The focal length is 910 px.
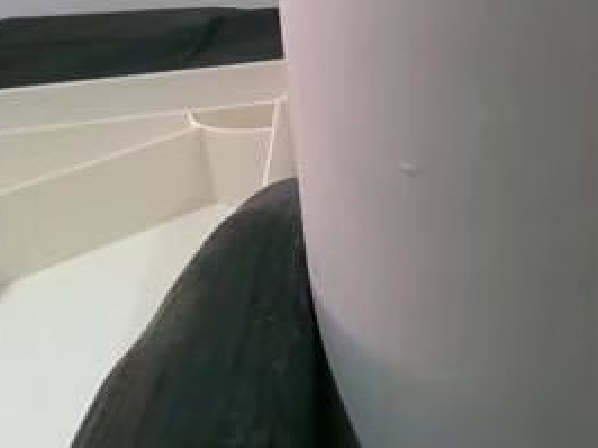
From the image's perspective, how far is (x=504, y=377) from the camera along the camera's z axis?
0.06 metres

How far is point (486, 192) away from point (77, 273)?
0.27 m

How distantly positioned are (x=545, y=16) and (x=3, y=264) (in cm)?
28.7

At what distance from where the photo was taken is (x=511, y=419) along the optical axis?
0.205ft

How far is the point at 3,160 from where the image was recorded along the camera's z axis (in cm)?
36.0

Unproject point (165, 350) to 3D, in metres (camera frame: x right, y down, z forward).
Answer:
(-0.009, 0.008, 0.065)

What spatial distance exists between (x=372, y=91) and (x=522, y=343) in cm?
1.9

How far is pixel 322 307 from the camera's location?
0.228ft

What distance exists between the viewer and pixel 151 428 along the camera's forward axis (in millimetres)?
62

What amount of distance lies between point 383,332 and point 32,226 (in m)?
0.27

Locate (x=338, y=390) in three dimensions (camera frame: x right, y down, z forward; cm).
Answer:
(0.3, 1.2, 7.1)

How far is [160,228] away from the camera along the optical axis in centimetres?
33.5

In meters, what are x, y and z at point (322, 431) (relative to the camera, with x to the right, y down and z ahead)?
(0.002, 0.016, 0.073)

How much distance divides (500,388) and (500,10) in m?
0.03

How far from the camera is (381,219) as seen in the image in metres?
0.06

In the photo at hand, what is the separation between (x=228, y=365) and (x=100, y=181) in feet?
0.91

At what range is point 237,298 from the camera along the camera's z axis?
67 mm

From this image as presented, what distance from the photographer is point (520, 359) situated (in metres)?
0.06
